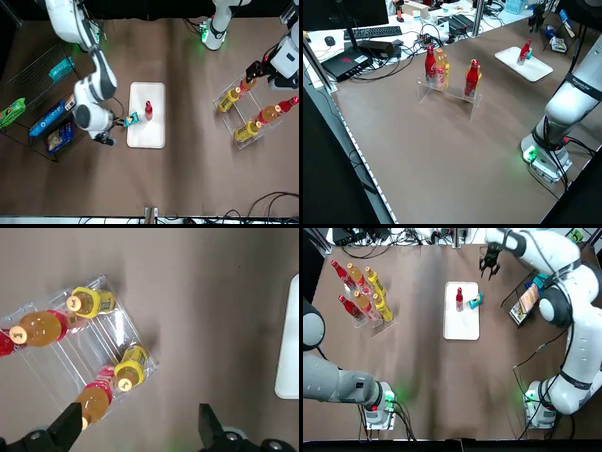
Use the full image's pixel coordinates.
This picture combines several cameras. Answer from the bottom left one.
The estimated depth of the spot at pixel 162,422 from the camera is 0.663 meters.
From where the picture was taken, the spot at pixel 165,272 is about 0.562 meters away.
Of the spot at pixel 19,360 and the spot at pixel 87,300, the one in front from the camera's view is the spot at pixel 87,300.
